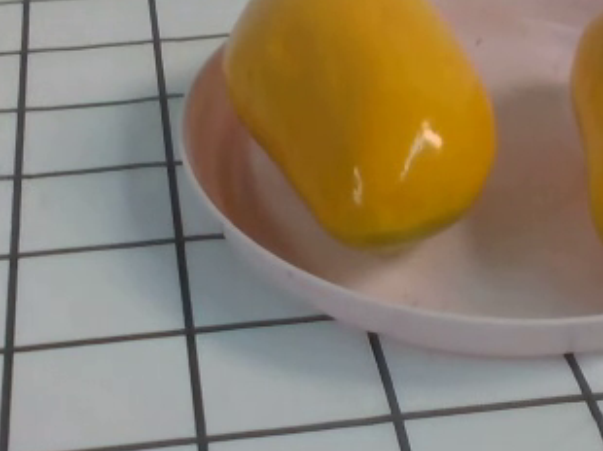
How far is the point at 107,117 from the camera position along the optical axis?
39.6 cm

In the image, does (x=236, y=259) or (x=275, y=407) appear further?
(x=236, y=259)

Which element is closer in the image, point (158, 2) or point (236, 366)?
point (236, 366)

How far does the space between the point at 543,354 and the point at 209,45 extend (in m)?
0.194

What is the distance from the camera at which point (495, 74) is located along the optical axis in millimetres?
407

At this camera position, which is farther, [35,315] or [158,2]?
[158,2]

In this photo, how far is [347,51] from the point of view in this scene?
31.7cm

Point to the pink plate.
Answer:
(483, 304)

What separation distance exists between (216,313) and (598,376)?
0.101m

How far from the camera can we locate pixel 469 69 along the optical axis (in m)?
0.329

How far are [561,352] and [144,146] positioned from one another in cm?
15.6

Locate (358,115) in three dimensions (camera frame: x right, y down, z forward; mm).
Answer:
(15, -28, 305)

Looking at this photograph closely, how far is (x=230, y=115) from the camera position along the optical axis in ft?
1.217

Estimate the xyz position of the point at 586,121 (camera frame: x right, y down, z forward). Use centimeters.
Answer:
(7.8, -2.8, 33.1)

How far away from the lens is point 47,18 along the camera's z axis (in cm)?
45.2

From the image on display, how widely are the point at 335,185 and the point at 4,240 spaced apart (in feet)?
0.349

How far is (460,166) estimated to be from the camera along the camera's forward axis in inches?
12.08

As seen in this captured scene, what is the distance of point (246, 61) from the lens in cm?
33.8
